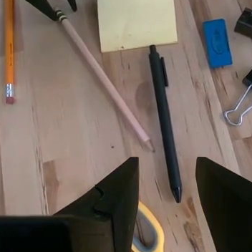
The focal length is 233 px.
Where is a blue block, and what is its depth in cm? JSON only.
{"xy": [217, 43], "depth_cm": 21.2}
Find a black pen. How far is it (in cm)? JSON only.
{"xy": [165, 119], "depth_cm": 20.7}
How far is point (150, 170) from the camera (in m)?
0.21
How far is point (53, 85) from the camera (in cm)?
23.7
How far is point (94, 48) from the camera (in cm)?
23.8
